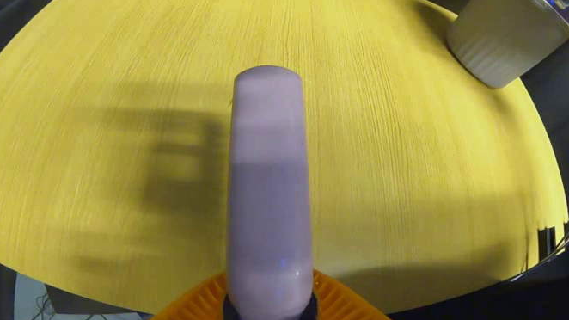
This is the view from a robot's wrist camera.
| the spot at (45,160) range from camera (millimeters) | 194 |
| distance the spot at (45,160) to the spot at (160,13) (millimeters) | 264 |
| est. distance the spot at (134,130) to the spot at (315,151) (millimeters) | 178 |
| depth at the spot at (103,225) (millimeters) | 193 |
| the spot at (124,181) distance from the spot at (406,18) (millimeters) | 570 |
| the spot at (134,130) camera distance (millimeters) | 232 |
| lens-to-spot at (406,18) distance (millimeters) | 445 |
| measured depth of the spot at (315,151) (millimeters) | 271 |
